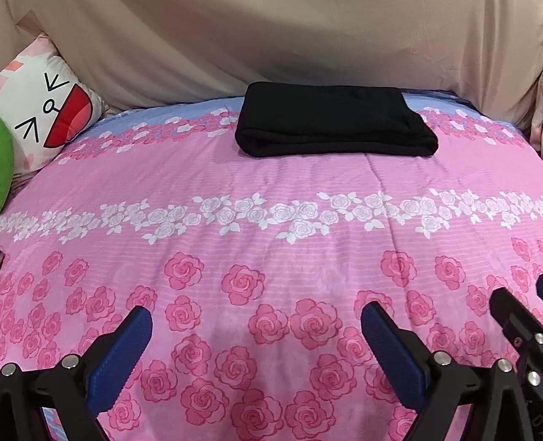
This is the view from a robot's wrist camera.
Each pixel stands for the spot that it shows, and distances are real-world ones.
A straight line from the point at (391, 140) to the point at (68, 319) would be 0.434m long.
The camera depth at the point at (102, 83) is 0.485m.
The 3D distance between the point at (280, 80) and the point at (102, 83) comes to 0.454m.
From the lens, the point at (280, 80) is about 0.491m away.
